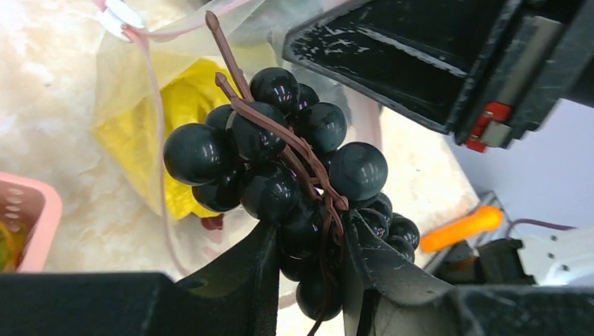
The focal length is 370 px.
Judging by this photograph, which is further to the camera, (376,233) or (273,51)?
(273,51)

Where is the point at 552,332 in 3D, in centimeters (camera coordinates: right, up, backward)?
(2.2, -1.4, -3.0)

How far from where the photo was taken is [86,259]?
32.2 cm

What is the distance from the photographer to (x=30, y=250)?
0.766 feet

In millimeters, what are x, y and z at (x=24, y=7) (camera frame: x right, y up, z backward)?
(-269, 159, -373)

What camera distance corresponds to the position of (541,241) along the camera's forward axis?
0.451m

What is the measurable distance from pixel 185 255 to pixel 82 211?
100 millimetres

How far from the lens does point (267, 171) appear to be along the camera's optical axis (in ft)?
0.367

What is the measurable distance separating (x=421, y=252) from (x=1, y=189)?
0.531 metres

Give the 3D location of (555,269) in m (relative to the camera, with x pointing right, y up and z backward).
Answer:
(0.313, -0.123, -0.432)

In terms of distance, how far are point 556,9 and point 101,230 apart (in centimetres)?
35.8

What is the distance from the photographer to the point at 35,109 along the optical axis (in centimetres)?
34.4

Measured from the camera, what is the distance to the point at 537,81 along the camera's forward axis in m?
0.114

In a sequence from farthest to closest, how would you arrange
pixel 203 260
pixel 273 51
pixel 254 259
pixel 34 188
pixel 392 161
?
pixel 392 161
pixel 203 260
pixel 34 188
pixel 273 51
pixel 254 259

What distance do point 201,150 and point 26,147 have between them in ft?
1.004

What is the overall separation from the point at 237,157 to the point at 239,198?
0.042ft

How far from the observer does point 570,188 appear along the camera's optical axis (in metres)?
0.702

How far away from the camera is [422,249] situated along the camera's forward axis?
1.920 ft

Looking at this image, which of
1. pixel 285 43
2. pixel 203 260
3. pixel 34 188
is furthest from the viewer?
pixel 203 260

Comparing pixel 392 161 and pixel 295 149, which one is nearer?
pixel 295 149

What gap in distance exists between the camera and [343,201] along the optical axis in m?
0.116

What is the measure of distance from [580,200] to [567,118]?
165 millimetres
